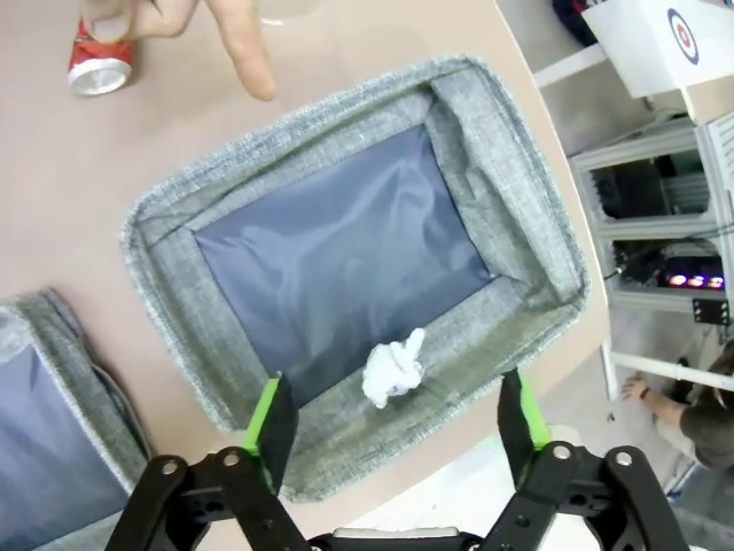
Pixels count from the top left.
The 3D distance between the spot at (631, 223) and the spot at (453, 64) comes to 130cm.
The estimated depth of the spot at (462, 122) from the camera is 29cm.
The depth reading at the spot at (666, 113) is 168cm.
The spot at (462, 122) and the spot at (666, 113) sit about 218cm from each other.
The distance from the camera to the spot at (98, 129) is 26cm.
